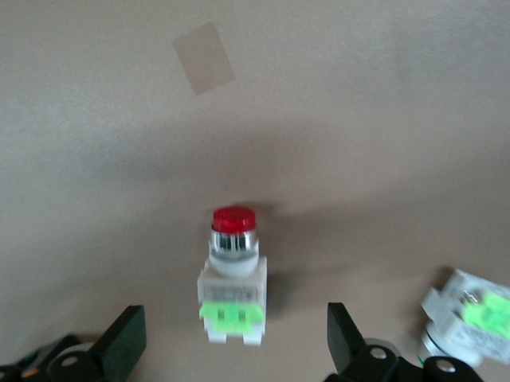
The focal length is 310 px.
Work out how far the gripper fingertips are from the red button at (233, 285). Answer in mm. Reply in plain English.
From the end effector fingertips to the red button at (233, 285) it is 14 mm.
